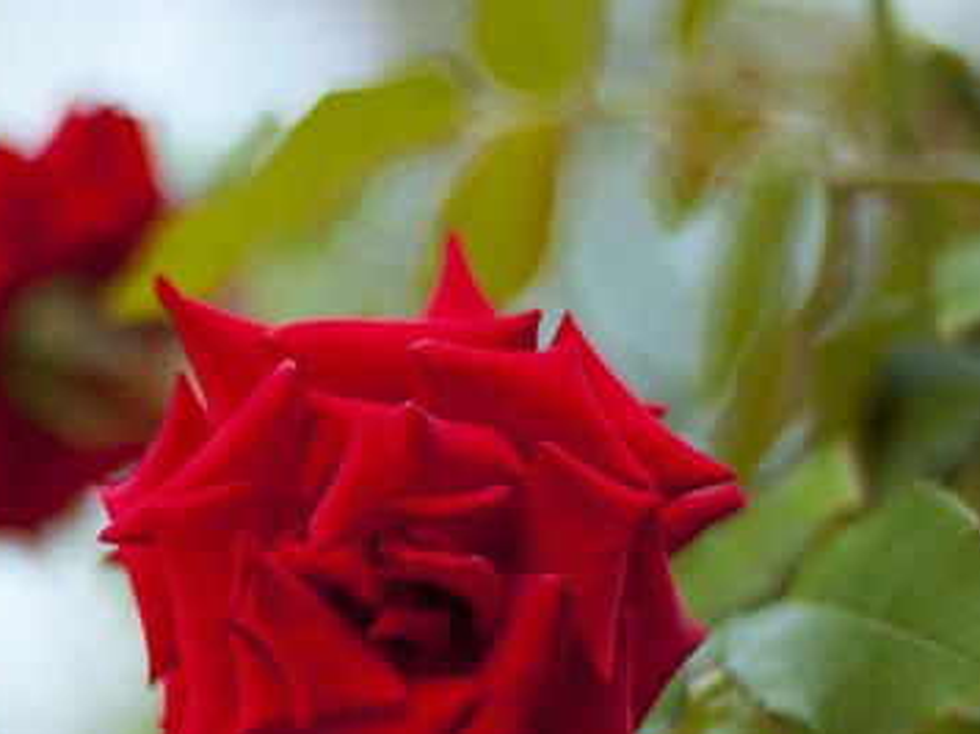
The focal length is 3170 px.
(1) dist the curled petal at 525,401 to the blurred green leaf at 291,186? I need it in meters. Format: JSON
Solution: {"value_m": 0.133}
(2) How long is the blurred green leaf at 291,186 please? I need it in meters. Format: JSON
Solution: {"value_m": 0.071}
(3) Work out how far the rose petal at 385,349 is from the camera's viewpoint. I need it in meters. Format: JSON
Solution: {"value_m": 0.432}
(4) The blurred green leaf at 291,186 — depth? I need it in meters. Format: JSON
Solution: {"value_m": 0.545}
